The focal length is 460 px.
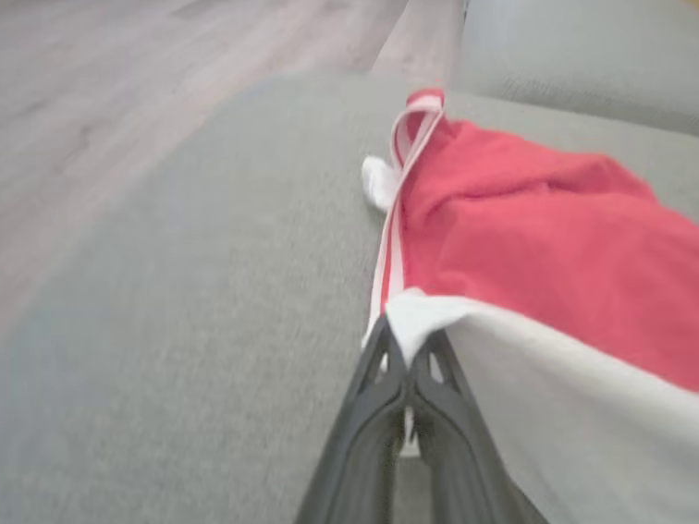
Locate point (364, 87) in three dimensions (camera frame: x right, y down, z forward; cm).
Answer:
(1.4, -16.2, 41.8)

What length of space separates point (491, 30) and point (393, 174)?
23.34 inches

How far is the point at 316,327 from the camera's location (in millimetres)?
214

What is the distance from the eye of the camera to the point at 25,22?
1457 millimetres

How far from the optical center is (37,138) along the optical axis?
1.03 metres

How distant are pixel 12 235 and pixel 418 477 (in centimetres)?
90.3

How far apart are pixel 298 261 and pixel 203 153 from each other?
139 millimetres

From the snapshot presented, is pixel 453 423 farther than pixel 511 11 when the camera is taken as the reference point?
No

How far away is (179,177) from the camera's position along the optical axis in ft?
1.02

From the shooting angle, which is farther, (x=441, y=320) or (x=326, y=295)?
(x=326, y=295)

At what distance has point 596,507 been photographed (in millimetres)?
117

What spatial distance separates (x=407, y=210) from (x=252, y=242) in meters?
0.09

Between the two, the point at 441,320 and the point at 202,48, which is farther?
the point at 202,48

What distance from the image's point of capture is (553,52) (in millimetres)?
594

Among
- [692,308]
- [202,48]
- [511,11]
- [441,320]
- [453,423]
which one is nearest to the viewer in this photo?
[453,423]

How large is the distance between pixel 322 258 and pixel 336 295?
2.7 centimetres

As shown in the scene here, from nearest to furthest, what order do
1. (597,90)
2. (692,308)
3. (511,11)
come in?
1. (692,308)
2. (597,90)
3. (511,11)

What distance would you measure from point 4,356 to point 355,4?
199.2 centimetres

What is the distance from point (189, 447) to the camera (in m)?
0.18

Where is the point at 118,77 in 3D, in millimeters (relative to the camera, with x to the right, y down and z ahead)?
(-608, -490, 1250)

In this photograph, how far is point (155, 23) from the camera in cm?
152.2

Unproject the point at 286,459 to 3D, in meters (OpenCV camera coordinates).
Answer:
(-0.024, 0.075, 0.176)

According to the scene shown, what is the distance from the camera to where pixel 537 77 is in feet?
1.86
